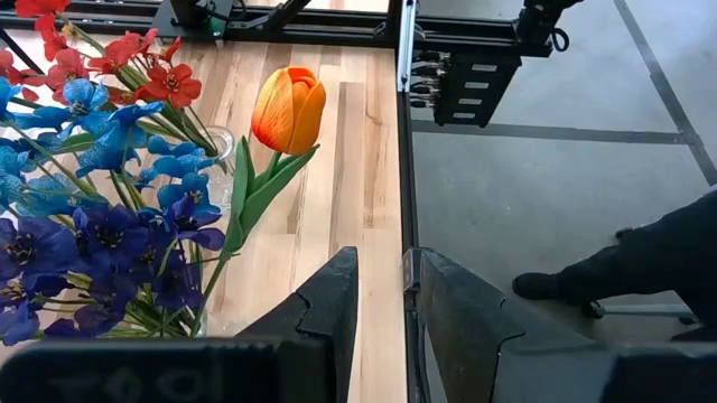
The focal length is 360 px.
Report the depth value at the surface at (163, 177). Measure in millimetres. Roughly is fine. Around 242 millimetres
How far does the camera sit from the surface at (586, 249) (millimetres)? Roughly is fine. Around 1511 millimetres
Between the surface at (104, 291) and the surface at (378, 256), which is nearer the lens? The surface at (104, 291)
